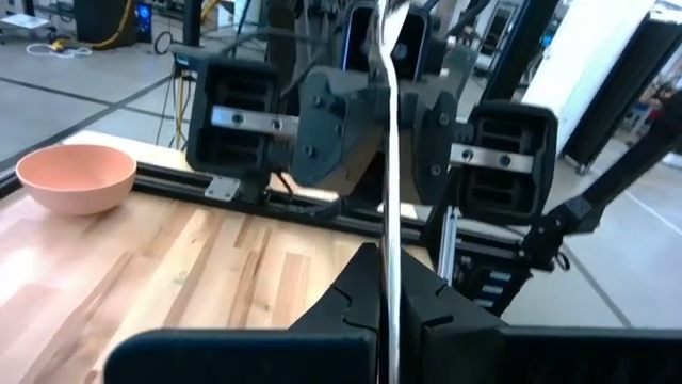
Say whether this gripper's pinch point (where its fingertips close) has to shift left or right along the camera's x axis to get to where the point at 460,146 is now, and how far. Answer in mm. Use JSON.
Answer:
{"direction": "right", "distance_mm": 50}

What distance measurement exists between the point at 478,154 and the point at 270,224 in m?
0.52

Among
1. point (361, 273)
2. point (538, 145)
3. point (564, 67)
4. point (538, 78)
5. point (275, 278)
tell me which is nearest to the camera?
point (361, 273)

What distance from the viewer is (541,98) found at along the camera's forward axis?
144.95 inches

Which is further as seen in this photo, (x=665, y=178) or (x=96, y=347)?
(x=665, y=178)

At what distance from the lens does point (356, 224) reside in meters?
0.68

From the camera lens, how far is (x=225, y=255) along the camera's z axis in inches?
21.63

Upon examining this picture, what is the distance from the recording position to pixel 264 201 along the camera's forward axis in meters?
0.67

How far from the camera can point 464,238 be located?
2.398 ft

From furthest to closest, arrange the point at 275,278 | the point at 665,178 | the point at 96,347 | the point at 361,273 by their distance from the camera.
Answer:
the point at 665,178, the point at 275,278, the point at 96,347, the point at 361,273

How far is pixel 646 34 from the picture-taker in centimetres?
300.6

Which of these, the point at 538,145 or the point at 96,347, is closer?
the point at 538,145

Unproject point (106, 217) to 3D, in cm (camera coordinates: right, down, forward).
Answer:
(-38.7, 3.6, 55.6)

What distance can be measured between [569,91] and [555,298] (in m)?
2.31

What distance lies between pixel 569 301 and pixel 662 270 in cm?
126.1

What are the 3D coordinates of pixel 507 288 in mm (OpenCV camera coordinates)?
(350, 200, 734)

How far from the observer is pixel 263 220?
64.8 cm

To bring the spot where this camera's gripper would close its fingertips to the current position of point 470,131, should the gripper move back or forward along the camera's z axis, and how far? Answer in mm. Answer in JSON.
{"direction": "forward", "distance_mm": 74}

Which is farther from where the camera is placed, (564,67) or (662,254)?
(564,67)

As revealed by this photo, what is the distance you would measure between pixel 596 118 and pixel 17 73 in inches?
217.03

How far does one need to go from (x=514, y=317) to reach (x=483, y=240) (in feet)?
4.57

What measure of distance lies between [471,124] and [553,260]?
2.250ft

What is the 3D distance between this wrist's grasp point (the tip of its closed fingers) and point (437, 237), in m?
0.59

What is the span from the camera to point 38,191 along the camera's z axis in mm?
478

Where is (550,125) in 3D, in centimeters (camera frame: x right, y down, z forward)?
(10.5, -3.5, 17.4)

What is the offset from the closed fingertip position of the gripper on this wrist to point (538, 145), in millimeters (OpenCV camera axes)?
(89, -44, 66)

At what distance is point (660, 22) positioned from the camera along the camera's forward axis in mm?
2912
